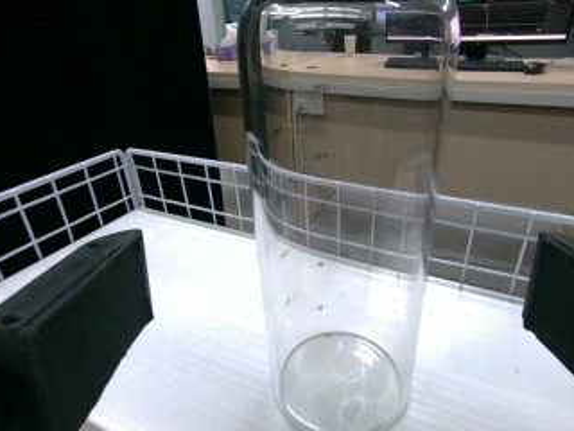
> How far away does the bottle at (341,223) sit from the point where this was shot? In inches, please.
Maybe 4.5 in.
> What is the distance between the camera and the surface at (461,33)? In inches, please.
Close to 60.6 in.
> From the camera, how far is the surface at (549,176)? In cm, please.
Depth: 128.5 cm.
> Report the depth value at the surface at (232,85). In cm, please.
The camera is 169.8 cm from the surface at (232,85).
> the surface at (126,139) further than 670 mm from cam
Yes.
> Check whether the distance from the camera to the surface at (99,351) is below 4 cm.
No.
